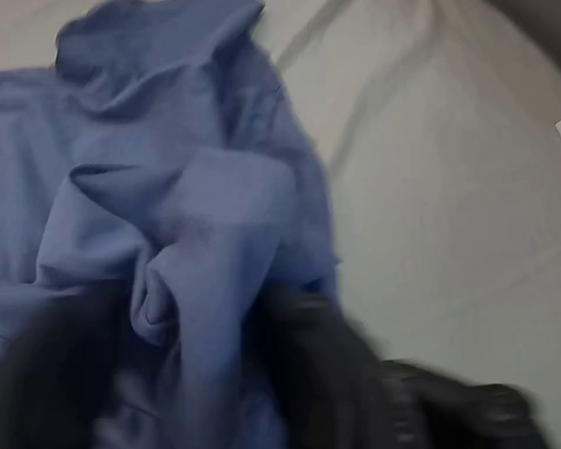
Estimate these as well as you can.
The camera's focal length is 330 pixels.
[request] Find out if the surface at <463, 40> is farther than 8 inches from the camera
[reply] yes
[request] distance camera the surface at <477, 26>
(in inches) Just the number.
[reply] 13.4
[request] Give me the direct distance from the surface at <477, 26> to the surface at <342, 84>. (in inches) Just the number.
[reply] 11.1
